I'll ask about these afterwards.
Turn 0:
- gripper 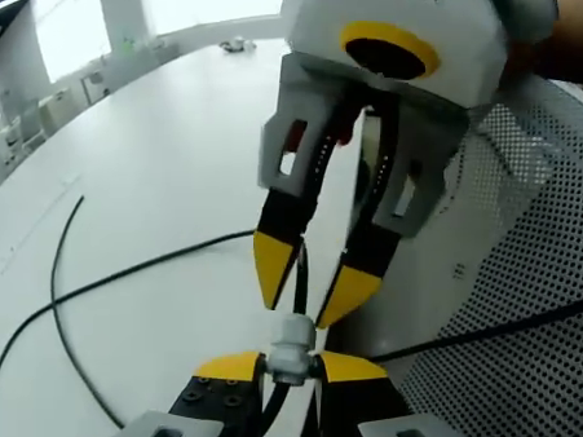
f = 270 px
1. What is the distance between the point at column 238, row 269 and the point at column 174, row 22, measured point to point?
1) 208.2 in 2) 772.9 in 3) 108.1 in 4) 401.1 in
3) 108.1 in
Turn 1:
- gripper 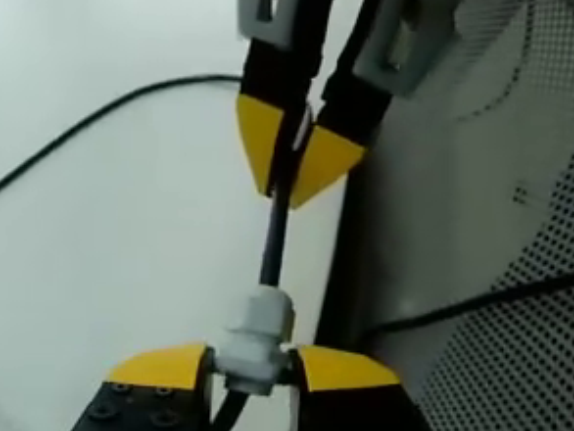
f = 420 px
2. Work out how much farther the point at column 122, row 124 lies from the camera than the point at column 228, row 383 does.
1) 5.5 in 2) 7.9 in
2) 7.9 in
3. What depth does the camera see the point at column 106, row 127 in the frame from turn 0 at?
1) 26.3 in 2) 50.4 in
1) 26.3 in
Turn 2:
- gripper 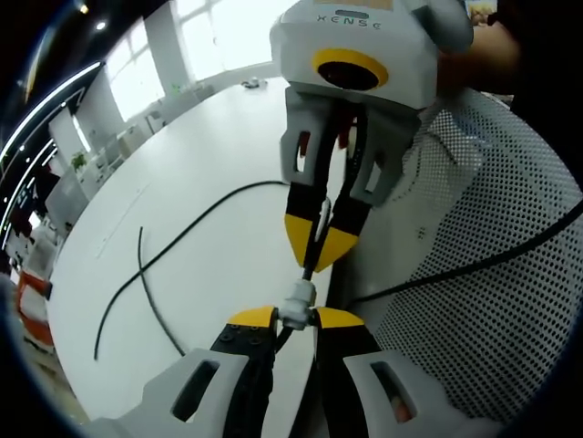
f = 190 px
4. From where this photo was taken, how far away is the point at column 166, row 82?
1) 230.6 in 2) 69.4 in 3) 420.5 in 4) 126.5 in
2) 69.4 in
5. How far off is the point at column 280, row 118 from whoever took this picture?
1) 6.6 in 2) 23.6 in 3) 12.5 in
2) 23.6 in
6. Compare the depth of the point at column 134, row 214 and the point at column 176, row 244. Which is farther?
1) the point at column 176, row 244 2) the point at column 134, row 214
2) the point at column 134, row 214
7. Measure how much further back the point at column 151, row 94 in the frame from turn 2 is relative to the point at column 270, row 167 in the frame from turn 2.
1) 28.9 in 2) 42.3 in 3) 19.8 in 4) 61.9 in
4) 61.9 in
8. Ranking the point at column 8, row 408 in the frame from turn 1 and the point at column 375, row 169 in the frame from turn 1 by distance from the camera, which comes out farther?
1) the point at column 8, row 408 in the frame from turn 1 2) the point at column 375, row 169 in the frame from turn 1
2) the point at column 375, row 169 in the frame from turn 1
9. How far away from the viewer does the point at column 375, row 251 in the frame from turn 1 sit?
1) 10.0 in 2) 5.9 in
1) 10.0 in
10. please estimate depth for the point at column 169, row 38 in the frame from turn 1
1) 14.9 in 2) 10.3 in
1) 14.9 in
